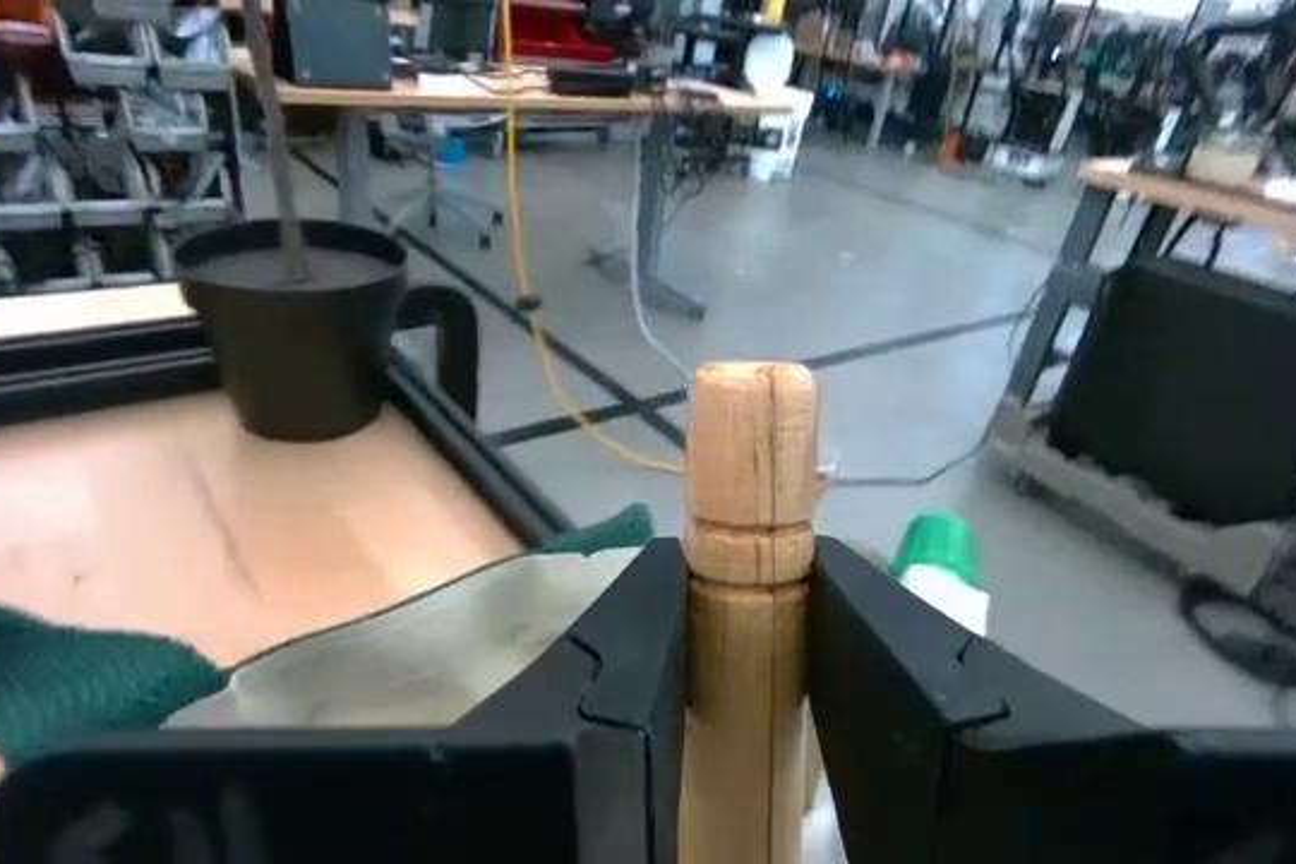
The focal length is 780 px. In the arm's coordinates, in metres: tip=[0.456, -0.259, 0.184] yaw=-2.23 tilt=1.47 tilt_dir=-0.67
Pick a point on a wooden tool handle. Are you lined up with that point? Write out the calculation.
Wooden tool handle: at (752, 514)
Spot straight below the gripper: (735, 566)
Error right in the image ≈ 0.000 m
Error up in the image ≈ -0.009 m (measured in the arm's xy plane; from this camera angle, the point appears above the landing spot)
Image right, in the arm's axes = (cos(yaw), sin(yaw)) = (cos(-2.23), sin(-2.23)) = (-0.612, -0.790)
Image up, in the arm's axes = (-sin(yaw), cos(yaw)) = (0.790, -0.612)
Move = error right × image right + error up × image up = 0.000 × (-0.612, -0.790) + (-0.009) × (0.790, -0.612) = (-0.007, 0.006) m
Target = tip + move = (0.456, -0.259) + (-0.007, 0.006) = (0.449, -0.253) m
Distance to move = √((-0.007)² + 0.006²) = 0.009 m
Lined up (within 0.02 m)? 0.009 < 0.02, so yes
